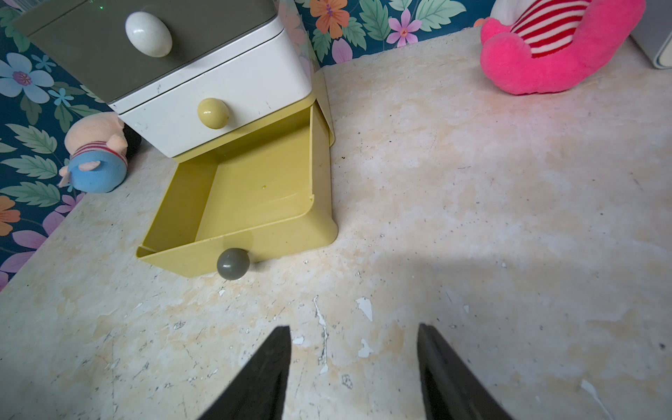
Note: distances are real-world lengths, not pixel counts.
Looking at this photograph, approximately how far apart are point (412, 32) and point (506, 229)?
381 mm

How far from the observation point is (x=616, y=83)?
236 millimetres

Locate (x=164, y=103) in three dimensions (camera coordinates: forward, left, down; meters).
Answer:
(0.241, 0.188, -0.097)

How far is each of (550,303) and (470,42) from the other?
349 mm

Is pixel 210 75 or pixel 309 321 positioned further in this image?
pixel 210 75

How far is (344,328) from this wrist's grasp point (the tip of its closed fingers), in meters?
0.109

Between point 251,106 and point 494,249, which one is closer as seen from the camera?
point 494,249

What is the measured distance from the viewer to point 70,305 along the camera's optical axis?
0.328 metres

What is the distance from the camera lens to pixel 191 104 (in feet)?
0.806

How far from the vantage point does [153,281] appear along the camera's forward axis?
0.980 feet

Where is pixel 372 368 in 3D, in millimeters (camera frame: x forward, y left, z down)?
(173, -19, 113)

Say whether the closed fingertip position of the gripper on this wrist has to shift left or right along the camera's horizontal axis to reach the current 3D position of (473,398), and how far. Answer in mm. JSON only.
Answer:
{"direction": "right", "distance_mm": 32}

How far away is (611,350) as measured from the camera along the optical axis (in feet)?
0.458

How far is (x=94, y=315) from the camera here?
0.300 m

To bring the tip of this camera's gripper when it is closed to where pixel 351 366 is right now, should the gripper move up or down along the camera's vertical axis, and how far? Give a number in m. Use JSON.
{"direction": "down", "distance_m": 0.064}

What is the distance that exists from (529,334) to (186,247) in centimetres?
28.5

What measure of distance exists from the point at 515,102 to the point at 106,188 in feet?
2.250

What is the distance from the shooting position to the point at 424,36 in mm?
422

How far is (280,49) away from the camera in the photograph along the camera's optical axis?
0.731 ft

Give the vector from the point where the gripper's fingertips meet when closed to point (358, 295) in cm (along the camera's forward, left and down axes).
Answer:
(11.0, -1.0, 2.3)

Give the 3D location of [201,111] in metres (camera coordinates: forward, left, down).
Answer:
(0.235, 0.146, -0.087)

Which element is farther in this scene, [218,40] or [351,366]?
[218,40]

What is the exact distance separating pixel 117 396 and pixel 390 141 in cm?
37.7

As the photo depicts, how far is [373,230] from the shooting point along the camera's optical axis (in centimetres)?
23.4

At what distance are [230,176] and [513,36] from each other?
37.5 centimetres
